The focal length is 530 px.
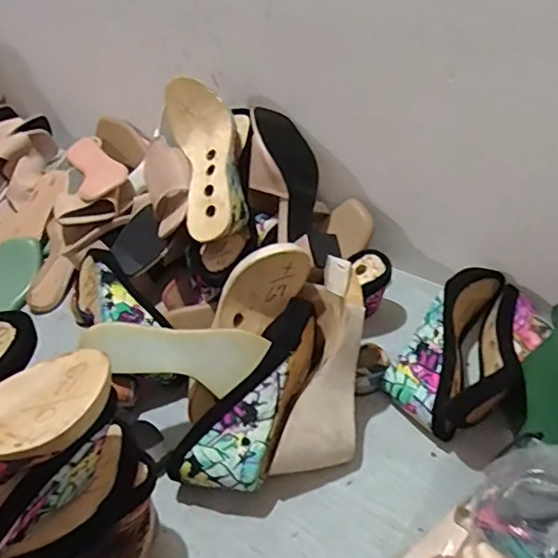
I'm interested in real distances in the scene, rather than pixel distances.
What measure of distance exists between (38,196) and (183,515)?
0.582m

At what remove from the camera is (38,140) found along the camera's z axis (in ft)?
3.262

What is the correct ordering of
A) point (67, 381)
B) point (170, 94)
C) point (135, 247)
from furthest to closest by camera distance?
point (135, 247) > point (170, 94) > point (67, 381)

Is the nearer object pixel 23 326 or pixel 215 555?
pixel 23 326

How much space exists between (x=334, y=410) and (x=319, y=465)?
0.058 meters

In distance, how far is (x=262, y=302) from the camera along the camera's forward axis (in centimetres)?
63.5

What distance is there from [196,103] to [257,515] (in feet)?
1.621

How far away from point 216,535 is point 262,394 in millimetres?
149

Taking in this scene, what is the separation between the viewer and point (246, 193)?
703 millimetres

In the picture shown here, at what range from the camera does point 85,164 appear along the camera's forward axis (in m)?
0.904

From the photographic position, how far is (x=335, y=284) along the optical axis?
575 mm

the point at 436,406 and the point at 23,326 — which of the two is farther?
the point at 436,406

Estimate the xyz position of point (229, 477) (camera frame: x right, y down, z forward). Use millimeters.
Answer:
(-50, 197, 529)

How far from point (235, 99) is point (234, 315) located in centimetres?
32.8

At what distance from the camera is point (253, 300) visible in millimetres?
626

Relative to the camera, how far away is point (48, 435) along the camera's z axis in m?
0.376

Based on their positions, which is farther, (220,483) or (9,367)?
(220,483)

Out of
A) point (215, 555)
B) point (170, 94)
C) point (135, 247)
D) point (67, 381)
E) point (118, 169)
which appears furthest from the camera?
point (118, 169)

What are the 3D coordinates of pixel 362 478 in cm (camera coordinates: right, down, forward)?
(8.8, 21.1, 56.4)

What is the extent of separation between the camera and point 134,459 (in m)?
0.477

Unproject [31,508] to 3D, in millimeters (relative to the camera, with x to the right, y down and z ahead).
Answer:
(-180, 166, 387)

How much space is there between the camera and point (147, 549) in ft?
1.689

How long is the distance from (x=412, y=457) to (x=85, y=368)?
355 millimetres
